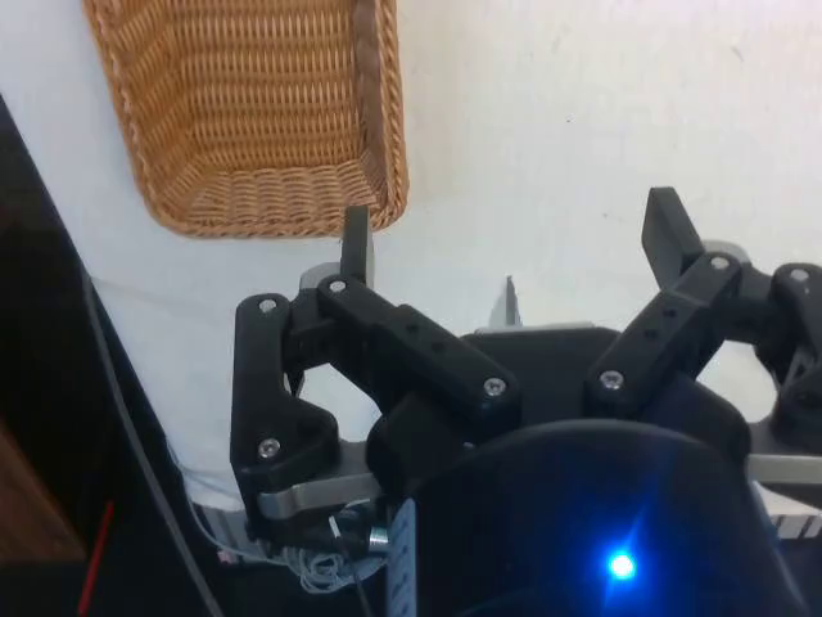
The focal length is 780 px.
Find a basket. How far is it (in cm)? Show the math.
Location: (258, 108)
Edges: (120, 118), (402, 118)
Size in pixels = 402 - 120 = 282 px
Actual size ~ 18.9 cm
Depth = focal length * actual size / size in pixels = 780 * 18.9 / 282 = 52.3 cm
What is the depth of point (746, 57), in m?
0.56
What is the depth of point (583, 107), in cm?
59.1
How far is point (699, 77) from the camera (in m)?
0.57
